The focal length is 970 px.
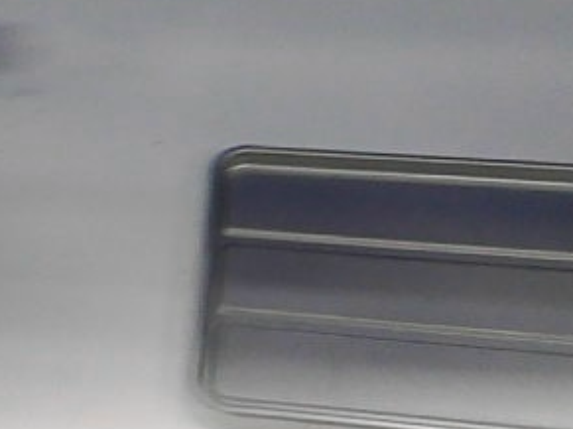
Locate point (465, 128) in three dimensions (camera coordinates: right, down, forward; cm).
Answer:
(8.9, -4.2, 51.2)

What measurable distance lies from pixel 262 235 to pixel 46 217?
0.107m

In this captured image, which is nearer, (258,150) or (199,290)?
(199,290)

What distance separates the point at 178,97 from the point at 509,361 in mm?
215

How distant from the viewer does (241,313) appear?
1.456 ft

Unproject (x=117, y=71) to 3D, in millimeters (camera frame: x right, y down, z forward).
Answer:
(-91, -77, 524)

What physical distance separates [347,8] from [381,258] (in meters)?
0.163

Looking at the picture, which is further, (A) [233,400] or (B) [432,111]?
(B) [432,111]

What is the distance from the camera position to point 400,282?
1.500 feet

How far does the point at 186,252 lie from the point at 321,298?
2.71 inches

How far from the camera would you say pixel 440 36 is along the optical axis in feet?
1.793

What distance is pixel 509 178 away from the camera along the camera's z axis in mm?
490

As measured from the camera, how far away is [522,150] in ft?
1.658

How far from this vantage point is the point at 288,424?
0.415 m

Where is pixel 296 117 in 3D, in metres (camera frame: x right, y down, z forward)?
(0.005, -0.050, 0.512)

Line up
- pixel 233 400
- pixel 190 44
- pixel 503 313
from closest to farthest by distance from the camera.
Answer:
pixel 233 400 → pixel 503 313 → pixel 190 44

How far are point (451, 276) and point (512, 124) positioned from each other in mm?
98

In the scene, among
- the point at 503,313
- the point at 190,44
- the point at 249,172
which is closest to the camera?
the point at 503,313

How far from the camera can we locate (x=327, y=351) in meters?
0.434

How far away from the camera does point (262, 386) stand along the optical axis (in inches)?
16.66

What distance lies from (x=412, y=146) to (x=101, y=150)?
0.158 m

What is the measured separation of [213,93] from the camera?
51.9 centimetres

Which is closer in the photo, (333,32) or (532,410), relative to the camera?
(532,410)
